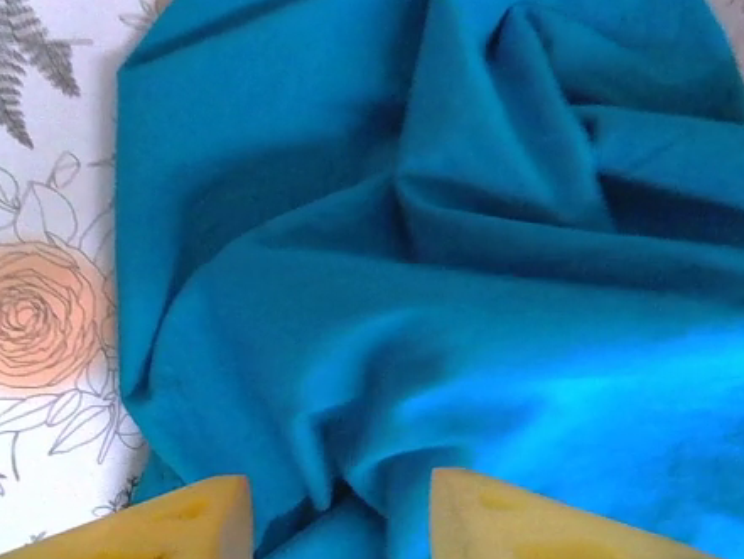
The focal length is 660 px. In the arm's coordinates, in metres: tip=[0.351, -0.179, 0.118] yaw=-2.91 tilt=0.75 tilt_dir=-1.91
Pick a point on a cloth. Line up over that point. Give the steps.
Cloth: pixel (461, 208)
Going straight down, the gripper lands at: (191, 445)
Error right in the image ≈ 0.070 m
Error up in the image ≈ 0.064 m
Image right, in the arm's axes = (cos(yaw), sin(yaw)) = (cos(-2.91), sin(-2.91)) = (-0.973, -0.230)
Image up, in the arm's axes = (-sin(yaw), cos(yaw)) = (0.230, -0.973)
Move = error right · image right + error up · image up = 0.070 · (-0.973, -0.230) + 0.064 · (0.230, -0.973) = (-0.053, -0.078) m
Target = tip + move = (0.351, -0.179) + (-0.053, -0.078) = (0.298, -0.257) m
Distance to move = √((-0.053)² + (-0.078)²) = 0.094 m
Lined up before the move (within 0.02 m)? 0.094 ≥ 0.02, so no
